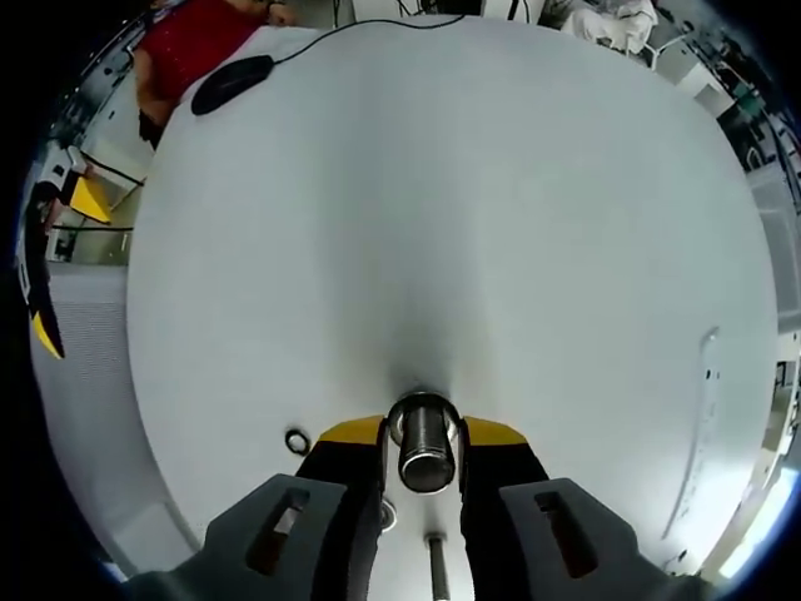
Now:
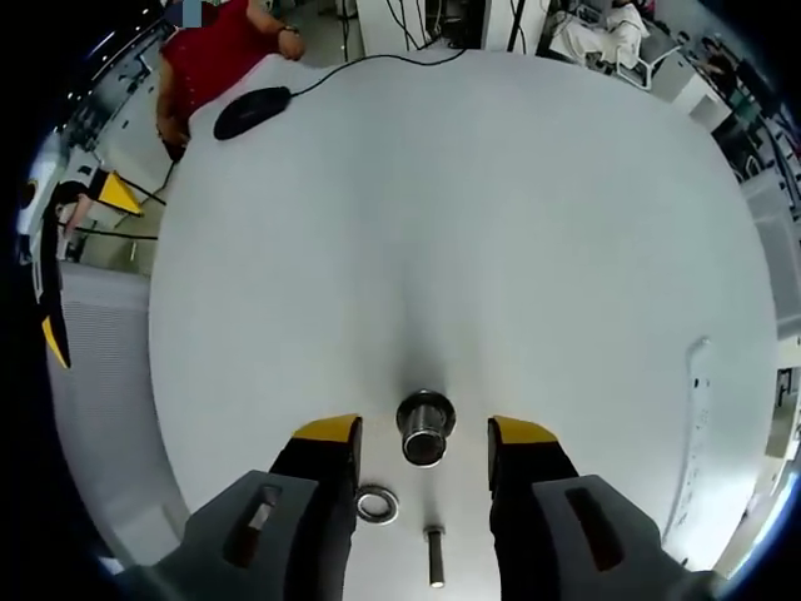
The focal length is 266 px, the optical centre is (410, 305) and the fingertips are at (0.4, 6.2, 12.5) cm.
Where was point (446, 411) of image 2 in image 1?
[450, 413]
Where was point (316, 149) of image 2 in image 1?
[299, 116]
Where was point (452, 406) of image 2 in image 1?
[454, 407]
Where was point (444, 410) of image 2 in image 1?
[448, 412]
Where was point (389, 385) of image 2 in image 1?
[384, 385]
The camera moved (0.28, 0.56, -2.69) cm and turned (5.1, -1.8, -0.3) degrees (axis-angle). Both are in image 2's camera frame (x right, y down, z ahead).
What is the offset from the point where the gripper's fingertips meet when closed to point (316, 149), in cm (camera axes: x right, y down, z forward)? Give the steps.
In image 1: (299, 116)
Lens distortion: too large to triangulate
Depth by eye ≈ 21.0 cm
Right of the camera ≈ -9.0 cm
Down from the camera ≈ -14.9 cm
Offset = (right, down, depth) - fingertips = (-9.0, -14.9, 21.0) - (0.4, 6.2, 12.5) = (-9.4, -21.1, 8.5) cm
Would the fingertips close on that exact spot? no
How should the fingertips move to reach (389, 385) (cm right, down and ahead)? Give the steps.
In image 1: (384, 385)
Lens distortion: small
Without the rotation = (384, 385) rotated by (-5.1, 1.8, 0.3) degrees = (391, 411)
Disparity in y = 411 - 385 = 26 px
Pixels from centre = 411 - 305 = 106 px
Depth = (focal length · move down - pixels from centre · move ahead) / disparity = (266 · 0.56 - 106 · (-2.69)) / 26 = (148.96 - (-285.14)) / 26 = 434.1 / 26 = 16.7 cm
Right of the camera = (x - centre x) · depth / focal length = (389 - 410) · 16.7 / 266 = -1.3 cm
Down from the camera = (y - centre y) · depth / focal length = (385 - 305) · 16.7 / 266 = 5.0 cm
Offset = (right, down, depth) - fingertips = (-1.3, 5.0, 16.7) - (0.4, 6.2, 12.5) = (-1.7, -1.2, 4.2) cm
Would the fingertips close on that exact spot? no
